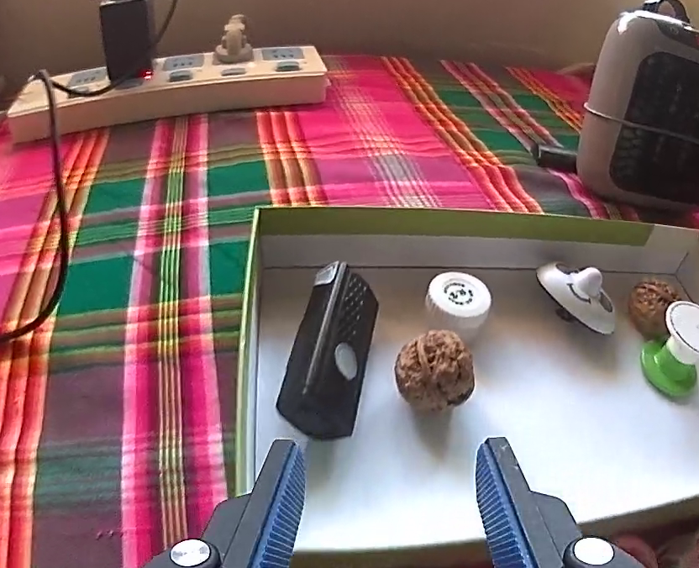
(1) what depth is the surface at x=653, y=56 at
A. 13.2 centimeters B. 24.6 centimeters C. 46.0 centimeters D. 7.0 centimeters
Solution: B.
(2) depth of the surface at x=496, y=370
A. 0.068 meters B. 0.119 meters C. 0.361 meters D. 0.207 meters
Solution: D.
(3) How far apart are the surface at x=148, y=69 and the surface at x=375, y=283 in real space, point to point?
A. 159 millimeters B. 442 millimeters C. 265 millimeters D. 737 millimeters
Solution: C.
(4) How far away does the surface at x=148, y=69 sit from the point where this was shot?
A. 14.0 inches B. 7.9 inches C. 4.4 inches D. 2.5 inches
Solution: A.
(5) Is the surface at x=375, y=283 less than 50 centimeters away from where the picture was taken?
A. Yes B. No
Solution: A.
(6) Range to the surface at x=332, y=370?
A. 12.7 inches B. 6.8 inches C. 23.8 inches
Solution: B.
